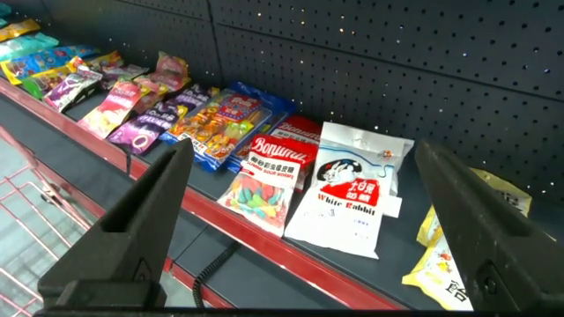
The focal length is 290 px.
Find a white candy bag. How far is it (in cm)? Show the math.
Position in the image: (349, 197)
Edges: (312, 179), (400, 201)
Apparent size = √((400 − 312)² + (201 − 179)²) = 91 px
Real size ≈ 13.8 cm
Depth = focal length × real size / apparent size = 290 × 13.8 / 91 = 44.0 cm
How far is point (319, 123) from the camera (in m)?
0.639
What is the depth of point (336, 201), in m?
0.437
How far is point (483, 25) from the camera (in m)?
0.380
